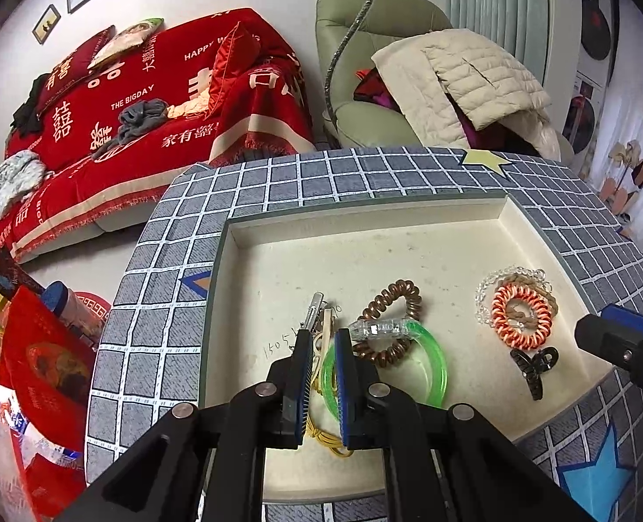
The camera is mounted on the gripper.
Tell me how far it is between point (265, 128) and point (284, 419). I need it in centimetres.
82.0 centimetres
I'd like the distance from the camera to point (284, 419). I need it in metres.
0.069 metres
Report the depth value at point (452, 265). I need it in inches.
8.5 inches
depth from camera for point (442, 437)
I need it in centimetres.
5.9 centimetres
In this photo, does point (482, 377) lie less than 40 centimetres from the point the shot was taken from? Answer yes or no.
yes
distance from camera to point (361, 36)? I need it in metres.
0.851 metres
